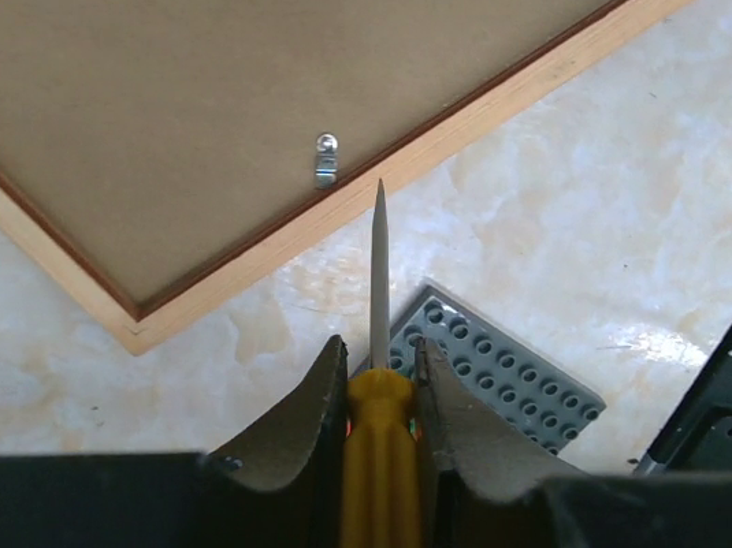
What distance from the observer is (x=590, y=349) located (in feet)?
1.03

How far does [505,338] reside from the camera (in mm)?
298

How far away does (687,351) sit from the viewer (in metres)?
0.32

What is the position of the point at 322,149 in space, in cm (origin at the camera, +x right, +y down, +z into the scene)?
(-1.8, -5.2, 24.8)

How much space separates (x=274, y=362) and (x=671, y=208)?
210 millimetres

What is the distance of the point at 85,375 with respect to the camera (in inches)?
11.71

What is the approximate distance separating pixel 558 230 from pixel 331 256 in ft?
0.36

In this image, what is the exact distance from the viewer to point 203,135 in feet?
0.80

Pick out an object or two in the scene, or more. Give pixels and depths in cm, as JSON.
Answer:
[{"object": "small metal clip", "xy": [326, 160], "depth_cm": 25.0}, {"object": "yellow-handled screwdriver", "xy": [382, 469], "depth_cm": 9.8}]

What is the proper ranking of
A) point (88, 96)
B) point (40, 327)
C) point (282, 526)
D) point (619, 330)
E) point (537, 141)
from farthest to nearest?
point (619, 330) > point (40, 327) > point (537, 141) > point (88, 96) > point (282, 526)

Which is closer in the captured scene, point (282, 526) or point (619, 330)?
point (282, 526)

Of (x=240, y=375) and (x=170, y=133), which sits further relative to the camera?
(x=240, y=375)

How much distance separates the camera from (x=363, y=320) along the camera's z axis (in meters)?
0.30

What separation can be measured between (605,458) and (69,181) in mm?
324

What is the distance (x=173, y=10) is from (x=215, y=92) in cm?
3.2

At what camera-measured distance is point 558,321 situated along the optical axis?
0.30 metres

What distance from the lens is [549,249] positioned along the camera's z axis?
0.29 m

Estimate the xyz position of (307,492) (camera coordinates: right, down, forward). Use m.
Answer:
(-0.007, 0.025, 0.069)
